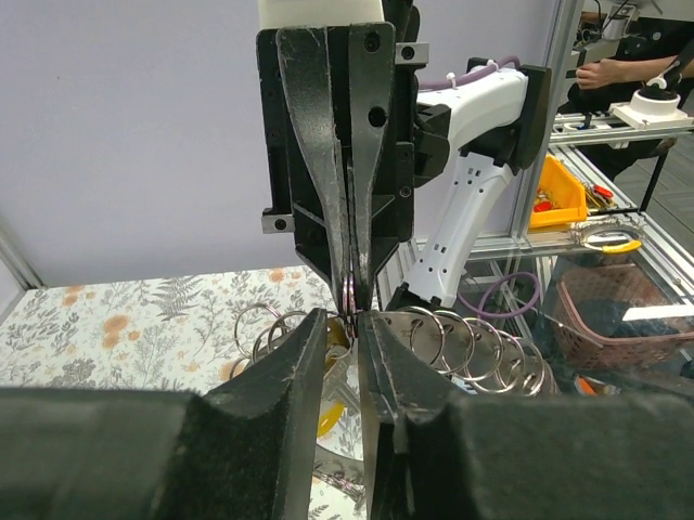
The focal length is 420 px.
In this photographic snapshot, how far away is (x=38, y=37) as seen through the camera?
0.616m

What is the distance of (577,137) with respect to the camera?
3.870 feet

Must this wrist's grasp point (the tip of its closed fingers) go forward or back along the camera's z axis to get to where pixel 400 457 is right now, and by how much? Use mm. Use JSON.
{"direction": "back", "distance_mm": 96}

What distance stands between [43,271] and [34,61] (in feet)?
1.454

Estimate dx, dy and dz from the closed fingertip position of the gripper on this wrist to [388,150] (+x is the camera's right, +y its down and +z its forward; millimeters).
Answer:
(22, -73, 49)

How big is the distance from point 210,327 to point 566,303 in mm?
627

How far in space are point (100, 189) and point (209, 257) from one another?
23.7 centimetres

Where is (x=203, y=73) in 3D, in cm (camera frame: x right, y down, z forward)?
(-23.1, -30.4, 65.9)

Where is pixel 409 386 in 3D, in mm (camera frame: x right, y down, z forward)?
(11, 23, 80)

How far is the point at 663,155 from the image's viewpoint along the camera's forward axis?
154.0 cm

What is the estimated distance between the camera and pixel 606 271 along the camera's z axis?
79.8cm

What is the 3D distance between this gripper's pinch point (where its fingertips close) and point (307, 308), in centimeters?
61.3

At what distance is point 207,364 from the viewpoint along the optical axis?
673 mm

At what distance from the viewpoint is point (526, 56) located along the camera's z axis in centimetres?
66.6

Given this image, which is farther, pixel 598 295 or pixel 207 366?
pixel 598 295

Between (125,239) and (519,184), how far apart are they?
0.788m

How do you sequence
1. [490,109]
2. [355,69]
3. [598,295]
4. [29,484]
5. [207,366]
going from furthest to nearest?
[598,295] → [207,366] → [490,109] → [355,69] → [29,484]

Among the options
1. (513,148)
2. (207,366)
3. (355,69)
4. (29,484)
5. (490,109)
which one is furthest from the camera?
(207,366)

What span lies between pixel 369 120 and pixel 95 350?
0.726 meters

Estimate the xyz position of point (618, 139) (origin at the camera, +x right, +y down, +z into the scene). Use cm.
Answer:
(76.7, -36.1, 118.7)

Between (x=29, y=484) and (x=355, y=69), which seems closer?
(x=29, y=484)

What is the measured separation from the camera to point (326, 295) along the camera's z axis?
0.777 metres

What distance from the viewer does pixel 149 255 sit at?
0.874 meters

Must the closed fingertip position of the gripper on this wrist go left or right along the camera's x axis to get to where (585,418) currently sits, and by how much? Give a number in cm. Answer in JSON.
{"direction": "right", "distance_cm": 2.2}

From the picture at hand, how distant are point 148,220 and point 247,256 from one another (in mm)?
205

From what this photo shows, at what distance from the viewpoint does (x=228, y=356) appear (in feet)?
2.238

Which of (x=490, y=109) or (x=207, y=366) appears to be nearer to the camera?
(x=490, y=109)
